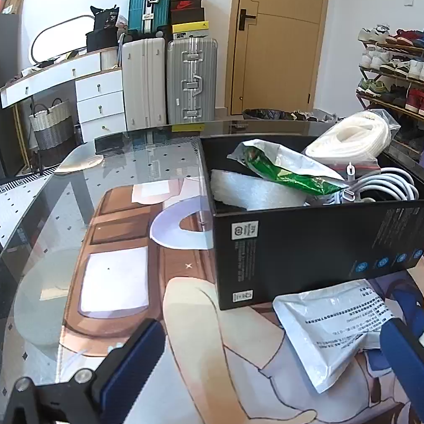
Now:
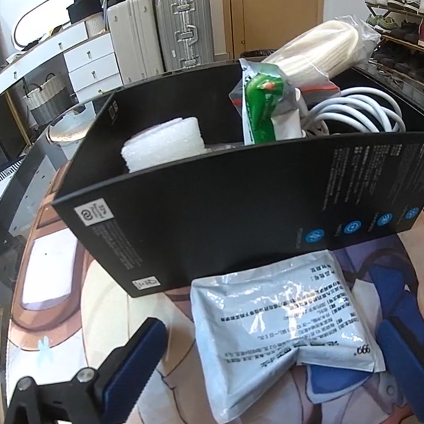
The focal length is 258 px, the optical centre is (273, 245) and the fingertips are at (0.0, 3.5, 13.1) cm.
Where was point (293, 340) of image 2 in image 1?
[356, 334]
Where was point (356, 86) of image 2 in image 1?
[389, 166]
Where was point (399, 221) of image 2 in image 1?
[410, 260]
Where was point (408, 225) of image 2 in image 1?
[414, 263]
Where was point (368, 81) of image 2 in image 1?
[390, 161]
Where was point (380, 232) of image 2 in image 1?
[397, 267]
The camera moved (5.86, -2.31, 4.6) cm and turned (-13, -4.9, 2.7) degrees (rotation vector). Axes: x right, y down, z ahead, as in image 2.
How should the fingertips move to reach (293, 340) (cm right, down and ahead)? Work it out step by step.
Same point in image 1: (356, 334)
Lens distortion: too large to triangulate
Depth by eye ≈ 10.6 cm
Right of the camera ≈ 0.9 cm
Down from the camera ≈ 4.1 cm
Offset = (right, down, depth) - fingertips = (0.9, 4.1, 10.6) - (0.0, 3.5, 13.1) = (0.9, 0.6, -2.5) cm
Between the fingers? maybe
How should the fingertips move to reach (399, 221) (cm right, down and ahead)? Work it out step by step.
Same point in image 1: (410, 260)
Lens distortion: too large to triangulate
Depth by eye ≈ 14.0 cm
Right of the camera ≈ 7.5 cm
Down from the camera ≈ -1.4 cm
Offset = (right, down, depth) - fingertips = (7.5, -1.4, 14.0) - (0.0, 3.5, 13.1) = (7.5, -4.9, 0.9) cm
Between the fingers? no
